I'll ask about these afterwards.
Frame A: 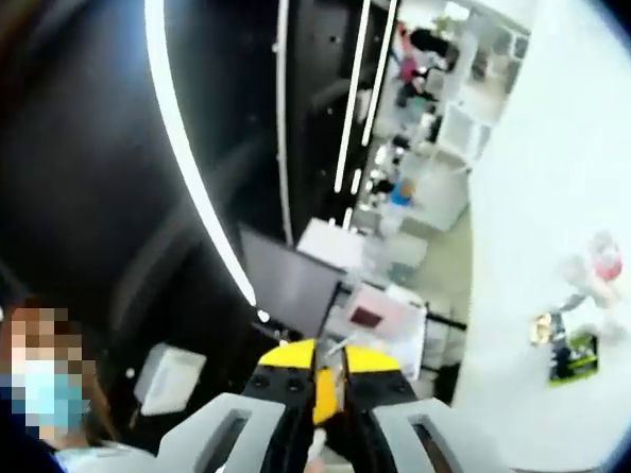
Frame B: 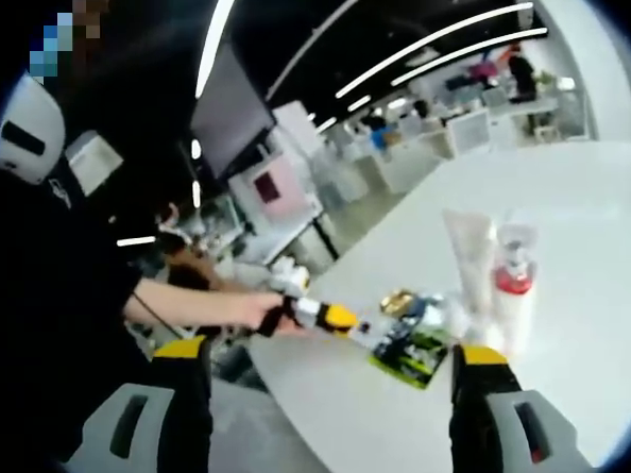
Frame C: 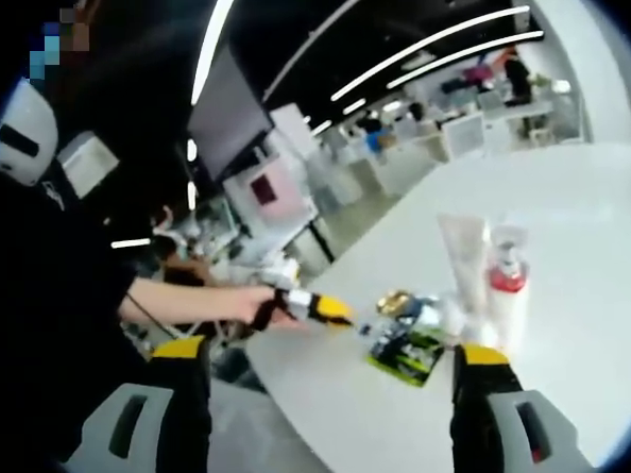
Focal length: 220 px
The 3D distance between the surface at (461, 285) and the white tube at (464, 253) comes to 0.05 m.
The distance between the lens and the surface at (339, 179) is 3.87 m.
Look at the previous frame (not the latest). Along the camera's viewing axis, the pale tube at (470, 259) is 0.18 m out.
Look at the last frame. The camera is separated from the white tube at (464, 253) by 0.19 m.
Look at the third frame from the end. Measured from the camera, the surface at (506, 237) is 0.50 m away.
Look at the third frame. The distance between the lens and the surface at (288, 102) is 4.36 m.
